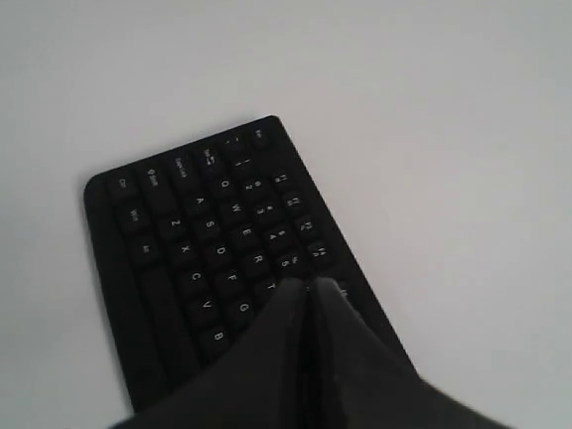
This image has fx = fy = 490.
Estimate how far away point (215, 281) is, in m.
0.29
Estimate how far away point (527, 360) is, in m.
0.30
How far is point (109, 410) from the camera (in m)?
0.27
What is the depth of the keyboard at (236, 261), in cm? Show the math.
True size ≈ 14.8 cm
Edge pixels: (103, 297), (340, 234)
Size in the image = √((340 - 103)² + (297 - 234)²) = 245 px
Distance from the camera = focal length · true size / size in the image = 490 · 14.8 / 245 = 29.6 cm
